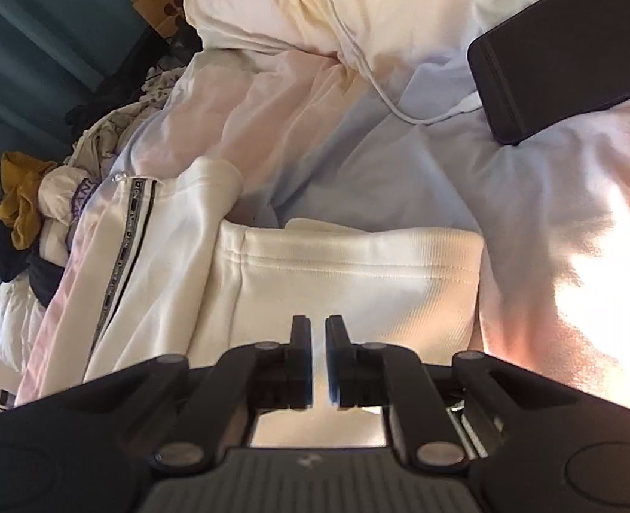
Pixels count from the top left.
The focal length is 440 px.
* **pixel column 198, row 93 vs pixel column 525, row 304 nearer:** Pixel column 525, row 304
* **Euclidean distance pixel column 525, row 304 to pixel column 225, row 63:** 49.6cm
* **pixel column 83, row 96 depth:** 138.8cm
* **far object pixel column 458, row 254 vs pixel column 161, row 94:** Pixel column 161, row 94
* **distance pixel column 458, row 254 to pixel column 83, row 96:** 159.9cm
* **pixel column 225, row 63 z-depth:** 54.2cm
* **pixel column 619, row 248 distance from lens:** 16.5cm
